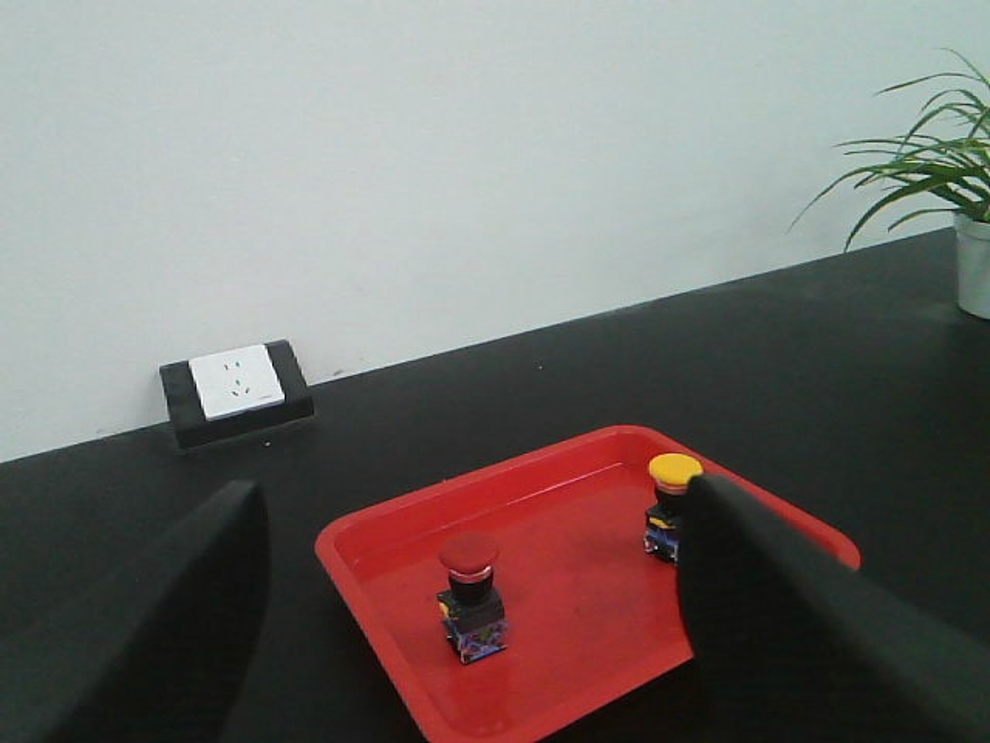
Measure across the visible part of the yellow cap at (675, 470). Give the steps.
Physical span ≈ 3.8 cm
Edge pixels: (648, 470), (701, 470)
Apparent span = 701 − 648 = 53 px
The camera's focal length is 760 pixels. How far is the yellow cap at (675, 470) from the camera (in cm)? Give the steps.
Depth = focal length × physical span ÷ apparent span = 760 × 3.8 ÷ 53 = 54.5 cm
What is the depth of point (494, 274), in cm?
105.3
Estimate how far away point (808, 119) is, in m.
1.25
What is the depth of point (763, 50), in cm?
116.2
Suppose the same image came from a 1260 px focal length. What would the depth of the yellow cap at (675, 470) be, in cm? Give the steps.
Depth = focal length × physical span ÷ apparent span = 1260 × 3.8 ÷ 53 = 90.3 cm
